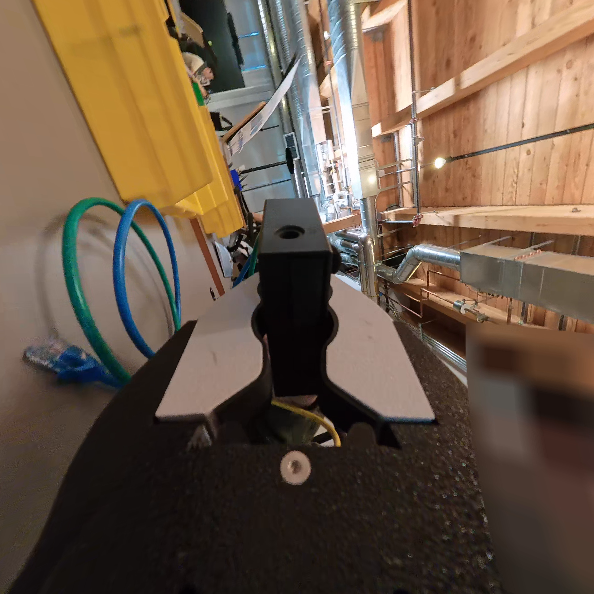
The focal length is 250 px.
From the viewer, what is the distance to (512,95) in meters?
2.23

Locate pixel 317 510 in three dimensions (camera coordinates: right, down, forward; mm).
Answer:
(4, 37, 43)

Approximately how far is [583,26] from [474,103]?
1.14m

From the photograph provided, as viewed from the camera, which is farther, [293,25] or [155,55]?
[293,25]

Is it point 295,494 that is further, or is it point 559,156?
point 559,156

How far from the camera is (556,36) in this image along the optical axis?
157.7 centimetres

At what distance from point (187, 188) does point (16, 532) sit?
27.3 centimetres

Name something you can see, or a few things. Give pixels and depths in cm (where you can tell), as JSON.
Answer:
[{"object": "green cord", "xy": [77, 289]}, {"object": "black switch", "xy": [294, 289], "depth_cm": 8.9}, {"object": "table", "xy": [48, 418], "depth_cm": 12.0}]

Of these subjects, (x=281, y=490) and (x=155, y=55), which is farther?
(x=155, y=55)

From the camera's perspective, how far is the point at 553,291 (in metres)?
1.65

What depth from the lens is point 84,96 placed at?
0.24 meters

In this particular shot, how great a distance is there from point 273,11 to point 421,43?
153.71 inches

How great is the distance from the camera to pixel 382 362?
76mm

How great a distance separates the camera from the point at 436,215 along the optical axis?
300.1 cm

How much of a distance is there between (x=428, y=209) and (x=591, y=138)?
1652 millimetres

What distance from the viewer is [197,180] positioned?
270 millimetres

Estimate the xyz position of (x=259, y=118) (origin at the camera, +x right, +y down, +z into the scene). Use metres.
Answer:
(-0.160, -0.758, 1.059)

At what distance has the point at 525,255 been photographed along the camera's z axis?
1866mm
